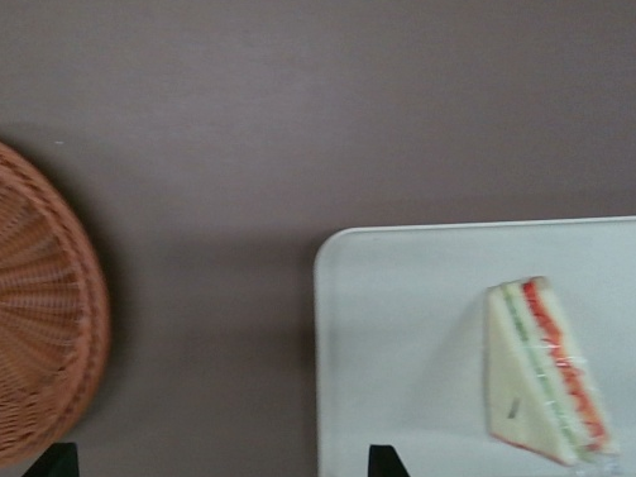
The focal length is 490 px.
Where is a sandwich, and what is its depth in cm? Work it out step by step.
Location: (550, 390)
Edges: (498, 286), (562, 465)
Span in pixels = √((562 - 498)² + (465 - 286)²) = 190 px
True span ≈ 14.4 cm
Distance from the camera = focal length · true span / span in pixels = 490 · 14.4 / 190 = 37.1 cm
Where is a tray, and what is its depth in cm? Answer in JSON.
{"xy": [387, 363], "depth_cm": 43.7}
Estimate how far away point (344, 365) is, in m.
0.439
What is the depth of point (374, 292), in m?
0.421
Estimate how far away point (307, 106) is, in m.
0.384
